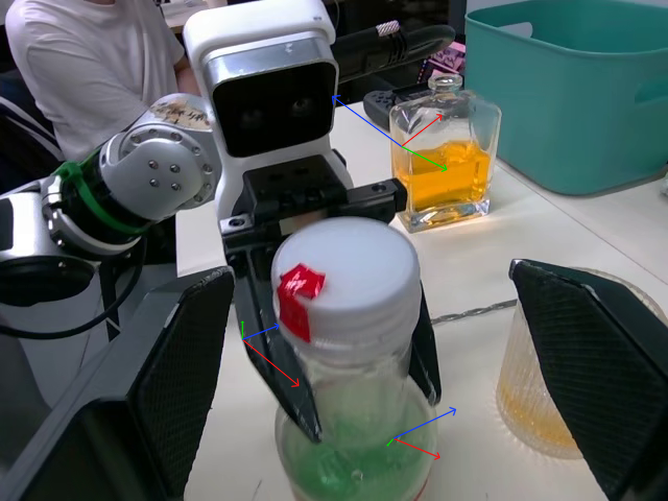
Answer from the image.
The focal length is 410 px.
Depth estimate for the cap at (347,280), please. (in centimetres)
9.7 centimetres
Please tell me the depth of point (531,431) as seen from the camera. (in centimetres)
24.5 centimetres
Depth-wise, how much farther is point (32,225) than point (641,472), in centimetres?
20.1 centimetres
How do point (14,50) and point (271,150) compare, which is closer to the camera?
Point (271,150)
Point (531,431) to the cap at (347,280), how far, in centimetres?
21.5 centimetres
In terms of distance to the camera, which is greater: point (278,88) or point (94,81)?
Point (94,81)
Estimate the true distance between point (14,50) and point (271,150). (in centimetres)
101.5 centimetres
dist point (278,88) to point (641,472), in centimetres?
12.4 centimetres
